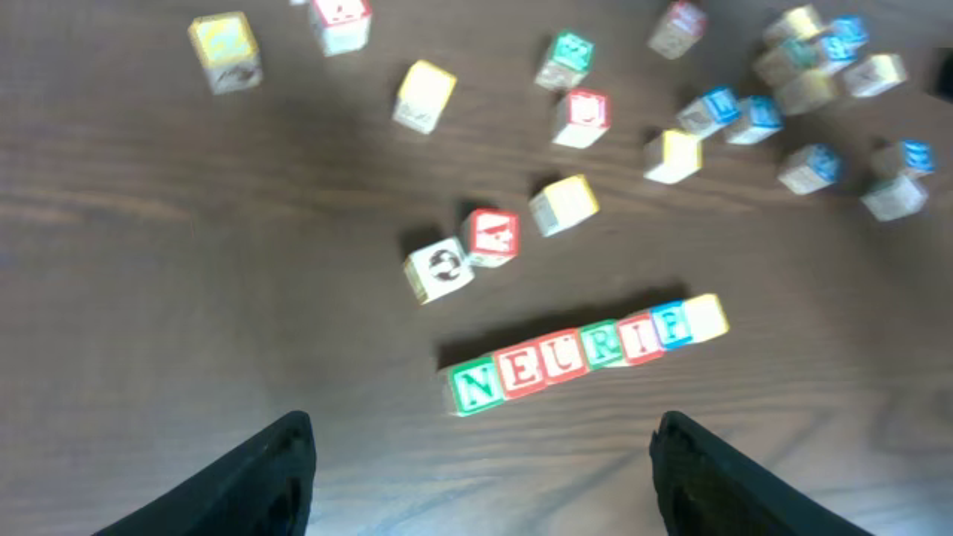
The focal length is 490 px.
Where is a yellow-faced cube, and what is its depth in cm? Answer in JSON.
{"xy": [673, 154], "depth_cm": 37.9}
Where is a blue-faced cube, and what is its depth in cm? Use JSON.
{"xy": [709, 113], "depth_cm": 40.6}
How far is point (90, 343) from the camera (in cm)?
26.2
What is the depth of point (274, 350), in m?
0.29
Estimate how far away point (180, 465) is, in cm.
26.2
